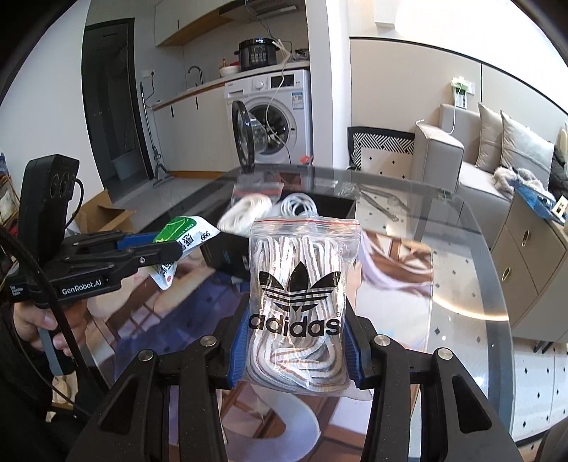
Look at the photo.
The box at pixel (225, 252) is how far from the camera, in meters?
0.249 meters.
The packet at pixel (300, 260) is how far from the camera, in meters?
0.124 meters.
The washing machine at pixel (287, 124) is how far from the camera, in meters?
1.187 meters.
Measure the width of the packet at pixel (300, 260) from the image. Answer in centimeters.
4.8 centimeters.
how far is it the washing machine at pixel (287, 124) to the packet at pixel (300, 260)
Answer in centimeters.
130.5 centimeters.
